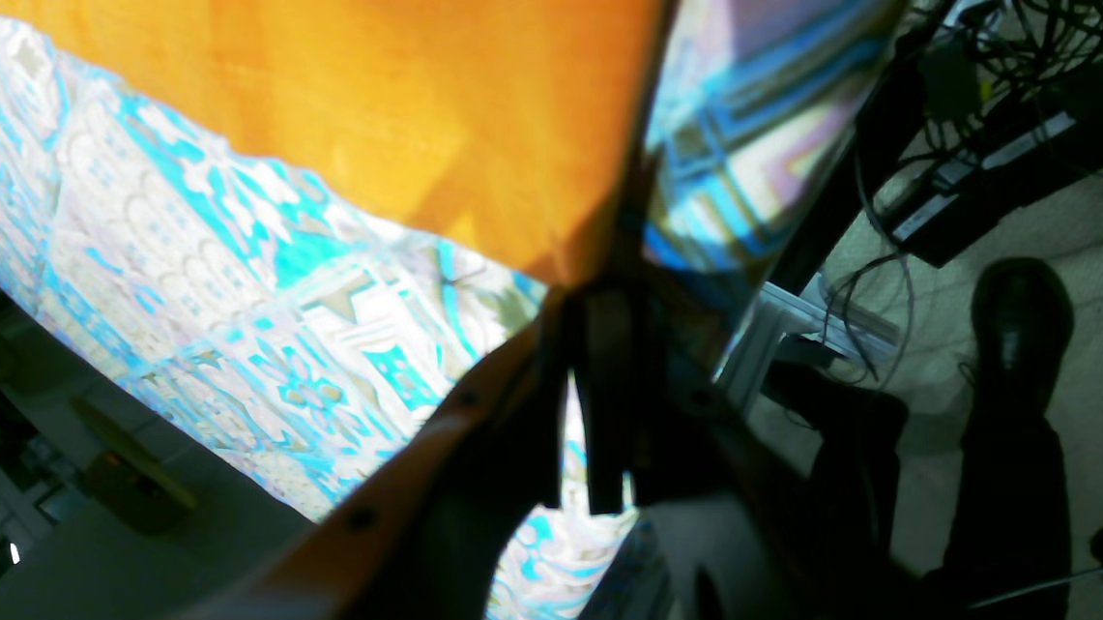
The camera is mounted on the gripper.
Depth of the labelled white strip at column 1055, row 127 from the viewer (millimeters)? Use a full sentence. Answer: In camera coordinates, the labelled white strip at column 1055, row 127 has a depth of 594 millimeters.
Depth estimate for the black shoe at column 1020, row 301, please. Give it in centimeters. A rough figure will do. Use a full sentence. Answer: The black shoe at column 1020, row 301 has a depth from the camera of 75 centimeters.
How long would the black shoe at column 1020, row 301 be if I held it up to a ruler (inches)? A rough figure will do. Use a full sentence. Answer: From one end to the other, the black shoe at column 1020, row 301 is roughly 9 inches.
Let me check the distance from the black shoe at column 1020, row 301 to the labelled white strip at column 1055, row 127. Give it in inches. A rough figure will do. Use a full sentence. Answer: Measured point to point, the black shoe at column 1020, row 301 and the labelled white strip at column 1055, row 127 are 10 inches apart.
